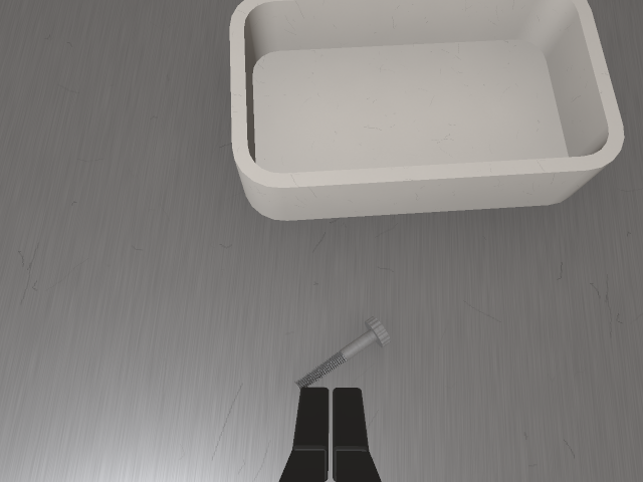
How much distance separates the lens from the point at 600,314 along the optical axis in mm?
213

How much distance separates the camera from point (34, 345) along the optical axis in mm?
206

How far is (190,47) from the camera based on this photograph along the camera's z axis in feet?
0.817

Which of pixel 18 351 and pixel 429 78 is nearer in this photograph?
pixel 18 351

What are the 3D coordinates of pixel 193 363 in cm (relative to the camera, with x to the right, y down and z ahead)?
(-4.9, 4.7, 20.5)

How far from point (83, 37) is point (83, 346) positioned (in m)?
0.145

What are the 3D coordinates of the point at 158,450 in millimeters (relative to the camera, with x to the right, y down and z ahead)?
(-60, 77, 195)

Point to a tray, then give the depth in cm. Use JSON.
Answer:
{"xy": [417, 104], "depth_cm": 23.8}

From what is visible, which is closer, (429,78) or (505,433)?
(505,433)

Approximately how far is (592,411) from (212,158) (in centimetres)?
18.3

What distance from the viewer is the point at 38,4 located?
10.05 inches

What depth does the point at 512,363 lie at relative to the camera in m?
0.206

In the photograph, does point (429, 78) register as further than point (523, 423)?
Yes

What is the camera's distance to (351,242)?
22.1 centimetres

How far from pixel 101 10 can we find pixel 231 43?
9.0cm

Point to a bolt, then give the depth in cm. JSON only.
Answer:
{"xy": [349, 351], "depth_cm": 19.8}

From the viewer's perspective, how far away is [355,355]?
0.677ft

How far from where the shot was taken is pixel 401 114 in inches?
9.29

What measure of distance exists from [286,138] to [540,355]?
137 millimetres
